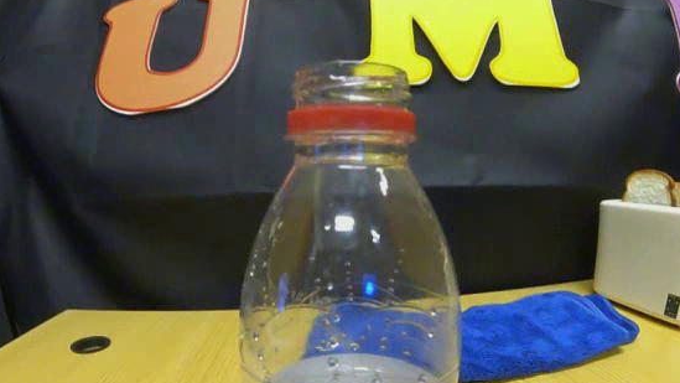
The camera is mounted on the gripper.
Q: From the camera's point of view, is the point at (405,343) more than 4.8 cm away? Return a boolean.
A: true
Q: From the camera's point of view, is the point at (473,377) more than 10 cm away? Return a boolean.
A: true
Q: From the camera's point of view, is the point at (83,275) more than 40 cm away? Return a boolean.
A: true
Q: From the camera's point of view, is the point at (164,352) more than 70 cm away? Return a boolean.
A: false
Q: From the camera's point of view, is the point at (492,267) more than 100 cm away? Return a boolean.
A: false
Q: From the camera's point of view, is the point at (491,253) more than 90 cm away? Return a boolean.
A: false
